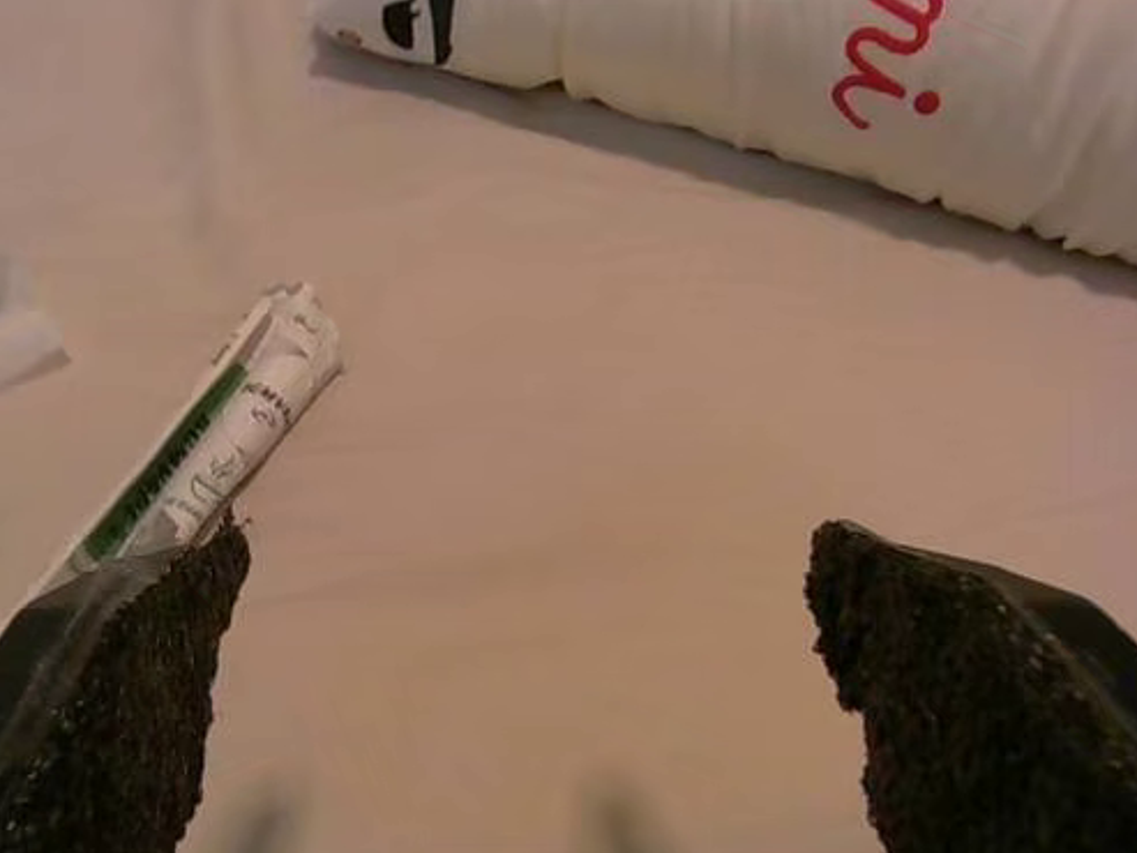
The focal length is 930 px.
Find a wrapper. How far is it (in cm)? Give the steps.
Pixel: (192, 464)
Opposite edges: (161, 434), (236, 493)
Span in pixels = √((236 − 161)² + (493 − 434)²) = 95 px
Physical span ≈ 2.6 cm
Distance from the camera = focal length × physical span ÷ span in pixels = 930 × 2.6 ÷ 95 = 25.5 cm
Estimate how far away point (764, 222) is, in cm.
31.9
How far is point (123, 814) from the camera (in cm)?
7.4
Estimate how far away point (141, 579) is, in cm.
8.4
